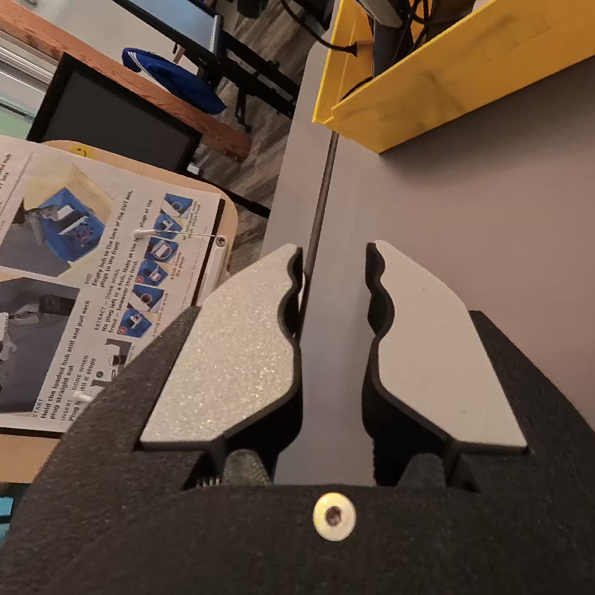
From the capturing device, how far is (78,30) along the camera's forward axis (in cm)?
415.5

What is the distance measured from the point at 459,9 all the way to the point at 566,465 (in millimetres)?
465

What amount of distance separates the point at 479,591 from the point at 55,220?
1.535 ft

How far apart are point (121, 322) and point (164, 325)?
0.04 meters

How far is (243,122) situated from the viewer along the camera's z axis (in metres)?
3.30

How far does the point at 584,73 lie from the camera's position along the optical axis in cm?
25.1

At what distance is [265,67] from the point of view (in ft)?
7.85

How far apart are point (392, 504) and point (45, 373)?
16.46 inches

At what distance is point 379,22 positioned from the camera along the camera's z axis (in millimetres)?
350

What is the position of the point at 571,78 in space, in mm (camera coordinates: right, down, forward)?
(234, -186, 259)

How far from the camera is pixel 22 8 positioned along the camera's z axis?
2291 mm

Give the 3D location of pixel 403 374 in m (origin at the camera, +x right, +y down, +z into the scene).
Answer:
(0.023, 0.016, 0.075)

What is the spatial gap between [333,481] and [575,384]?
0.24 m

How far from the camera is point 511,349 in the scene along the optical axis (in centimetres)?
7.8

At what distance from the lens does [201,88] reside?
9.382ft

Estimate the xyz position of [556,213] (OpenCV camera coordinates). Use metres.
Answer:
(0.203, -0.066, 0.246)

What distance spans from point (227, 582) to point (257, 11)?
448mm

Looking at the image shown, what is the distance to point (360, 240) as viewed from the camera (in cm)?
43.5
